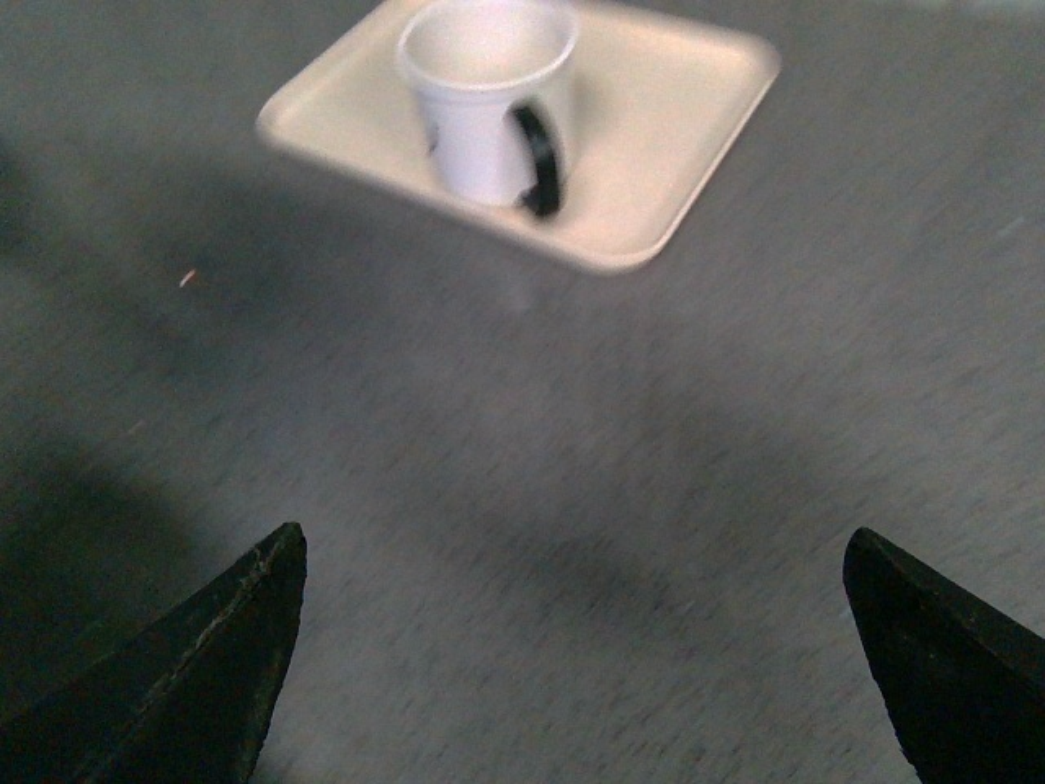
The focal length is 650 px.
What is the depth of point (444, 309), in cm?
35.5
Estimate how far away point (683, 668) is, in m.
0.26
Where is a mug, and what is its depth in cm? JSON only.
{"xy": [487, 64], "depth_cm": 37.0}
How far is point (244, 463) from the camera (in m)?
0.32
